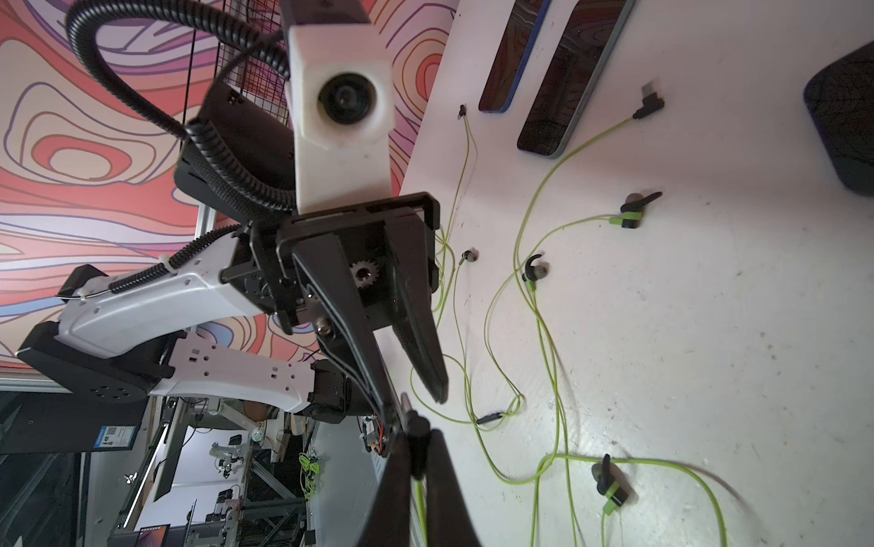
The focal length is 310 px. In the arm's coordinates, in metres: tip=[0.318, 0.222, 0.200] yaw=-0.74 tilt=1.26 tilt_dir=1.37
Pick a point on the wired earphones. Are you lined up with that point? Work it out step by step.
Wired earphones: pixel (613, 491)
Going straight down, the gripper lands at: (692, 453)
Gap right in the image ~ -0.051 m
Gap up in the image ~ -0.022 m
Image right, in the arm's axes = (cos(yaw), sin(yaw)) = (cos(-0.74), sin(-0.74)) = (0.738, -0.674)
Image up, in the arm's axes = (-sin(yaw), cos(yaw)) = (0.674, 0.738)
Move = gap right * image right + gap up * image up = -0.051 * (0.738, -0.674) + (-0.022) * (0.674, 0.738) = (-0.052, 0.018) m
Target = tip + move = (0.318, 0.222) + (-0.052, 0.018) = (0.266, 0.240) m
Distance to move = sqrt((-0.052)**2 + 0.018**2) = 0.055 m
Lined up (within 0.02 m)? 0.055 >= 0.02, so no
